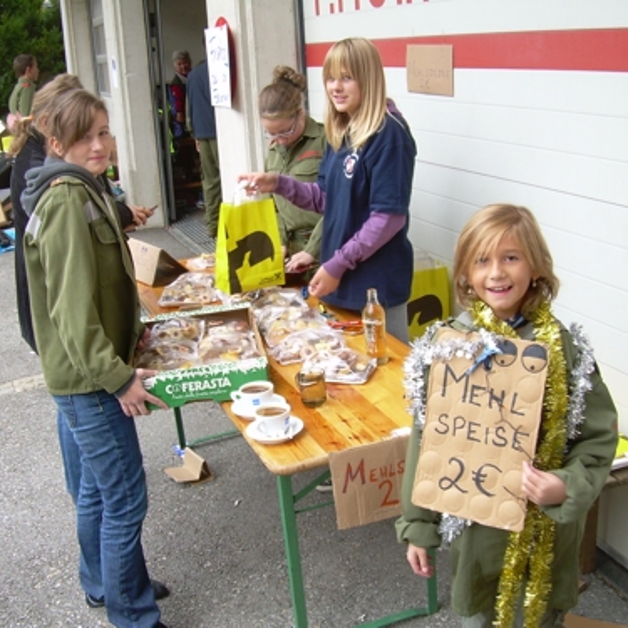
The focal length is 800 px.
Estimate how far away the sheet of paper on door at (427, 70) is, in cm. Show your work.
Opposite edges: (431, 44), (431, 95)
Real size ≈ 25.7 cm
Apparent size = 95 − 44 = 51 px
Depth = focal length × real size ÷ apparent size = 800 × 25.7 ÷ 51 = 403.1 cm
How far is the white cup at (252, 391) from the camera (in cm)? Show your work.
Opposite edges: (231, 393), (273, 393)
Real size ≈ 14.1 cm
Apparent size = 273 − 231 = 42 px
Depth = focal length × real size ÷ apparent size = 800 × 14.1 ÷ 42 = 268.6 cm
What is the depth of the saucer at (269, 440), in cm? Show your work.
Opposite edges: (246, 435), (303, 425)
Real size ≈ 18.2 cm
Apparent size = √((303 − 246)² + (435 − 425)²) = 58 px
Depth = focal length × real size ÷ apparent size = 800 × 18.2 ÷ 58 = 251.0 cm
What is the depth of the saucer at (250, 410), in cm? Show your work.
Opposite edges: (230, 409), (287, 404)
Real size ≈ 18.7 cm
Apparent size = √((287 − 230)² + (409 − 404)²) = 57 px
Depth = focal length × real size ÷ apparent size = 800 × 18.7 ÷ 57 = 262.5 cm
